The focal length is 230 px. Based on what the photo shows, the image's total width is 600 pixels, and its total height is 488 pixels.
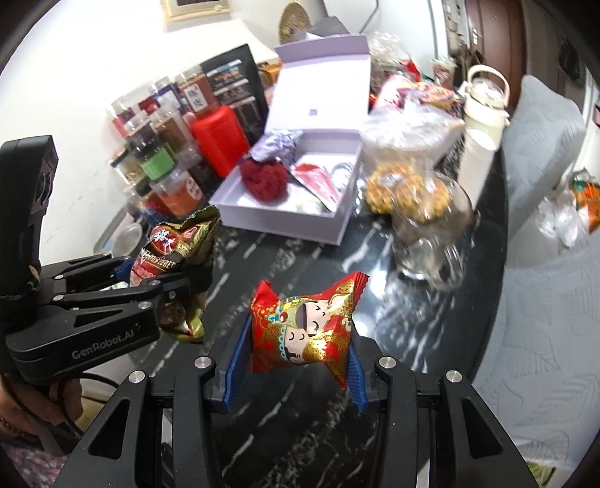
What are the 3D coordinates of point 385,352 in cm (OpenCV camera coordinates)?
(10.1, 10.8, 23.0)

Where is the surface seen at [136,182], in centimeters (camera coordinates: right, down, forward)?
(-38.4, -17.9, 44.2)

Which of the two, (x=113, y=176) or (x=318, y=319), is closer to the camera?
(x=318, y=319)

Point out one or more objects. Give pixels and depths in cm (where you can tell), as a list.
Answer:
- red snack [304,330]: 9.1 cm
- glass mug [431,240]

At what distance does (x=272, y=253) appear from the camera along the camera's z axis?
1.145ft

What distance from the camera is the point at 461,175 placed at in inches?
10.31

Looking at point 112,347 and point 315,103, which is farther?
point 315,103

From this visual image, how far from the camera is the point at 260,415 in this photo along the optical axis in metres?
0.224

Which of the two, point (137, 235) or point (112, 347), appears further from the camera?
point (137, 235)

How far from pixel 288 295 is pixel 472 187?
30.8 cm

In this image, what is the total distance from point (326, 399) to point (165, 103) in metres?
0.618

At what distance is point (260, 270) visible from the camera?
337 millimetres

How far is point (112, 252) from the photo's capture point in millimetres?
396

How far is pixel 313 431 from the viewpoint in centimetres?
20.1

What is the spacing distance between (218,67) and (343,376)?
592 millimetres

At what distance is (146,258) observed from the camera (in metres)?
0.133

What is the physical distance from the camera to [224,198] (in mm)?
396

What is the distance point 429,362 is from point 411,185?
8.08 inches
